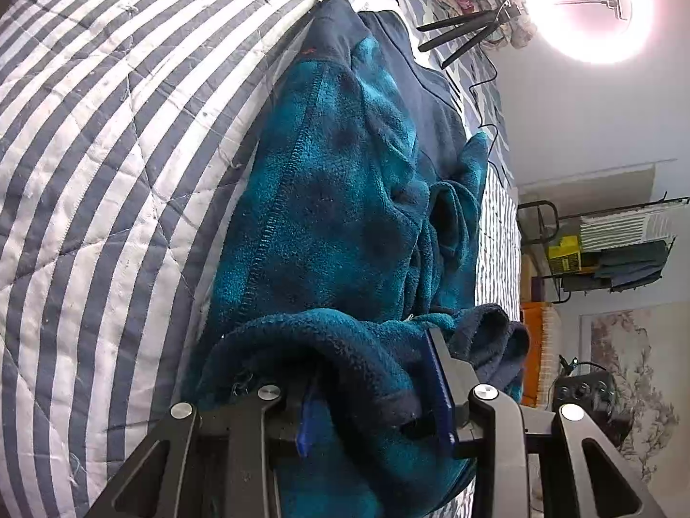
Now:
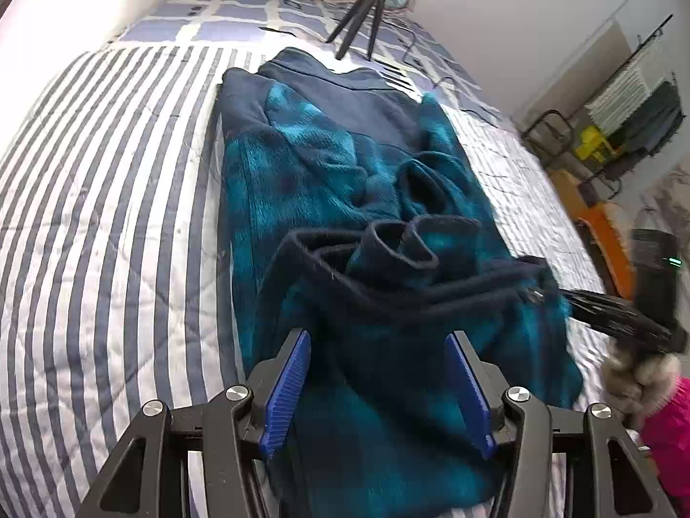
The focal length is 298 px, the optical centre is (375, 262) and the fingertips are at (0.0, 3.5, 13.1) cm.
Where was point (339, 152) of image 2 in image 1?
[403, 139]
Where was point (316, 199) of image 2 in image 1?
[364, 171]
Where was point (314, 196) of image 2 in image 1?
[364, 168]
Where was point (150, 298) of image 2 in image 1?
[135, 169]
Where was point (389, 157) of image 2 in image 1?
[421, 166]
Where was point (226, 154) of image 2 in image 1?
[293, 68]
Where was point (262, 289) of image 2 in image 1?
[275, 233]
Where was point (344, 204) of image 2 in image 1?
[385, 191]
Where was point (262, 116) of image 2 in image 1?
[347, 56]
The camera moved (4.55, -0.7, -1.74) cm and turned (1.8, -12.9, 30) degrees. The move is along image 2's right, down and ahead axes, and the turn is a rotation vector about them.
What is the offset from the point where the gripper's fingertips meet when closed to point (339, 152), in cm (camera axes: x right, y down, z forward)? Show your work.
Match in image 1: (403, 139)
Lens distortion: small
Without the rotation = (403, 139) rotated by (-1.8, 12.9, -30) degrees = (404, 132)
Disparity in x = 404 - 339 = 65 px
Pixels from centre = 404 - 375 = 29 px
Depth = (focal length * move right - pixels from centre * move ahead) / disparity = (298 * 4.55 - 29 * (-1.74)) / 65 = (1355.9 - (-50.46)) / 65 = 1406.36 / 65 = 21.6 cm
Right of the camera ≈ -2.7 cm
Down from the camera ≈ -8.4 cm
Offset = (right, down, depth) - fingertips = (-2.7, -8.4, 21.6) - (0.0, 3.5, 13.1) = (-2.7, -11.9, 8.5) cm
Between the fingers? no
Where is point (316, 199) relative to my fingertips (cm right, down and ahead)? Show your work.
Match in image 1: (364, 171)
Lens distortion: small
Without the rotation = (364, 171) rotated by (-1.8, 12.9, -30) degrees = (387, 181)
Disparity in x = 387 - 316 = 71 px
Pixels from centre = 387 - 375 = 12 px
Depth = (focal length * move right - pixels from centre * move ahead) / disparity = (298 * 4.55 - 12 * (-1.74)) / 71 = (1355.9 - (-20.88)) / 71 = 1376.78 / 71 = 19.4 cm
Right of the camera ≈ -4.0 cm
Down from the camera ≈ -4.2 cm
Offset = (right, down, depth) - fingertips = (-4.0, -4.2, 19.4) - (0.0, 3.5, 13.1) = (-4.0, -7.7, 6.3) cm
Between the fingers? no
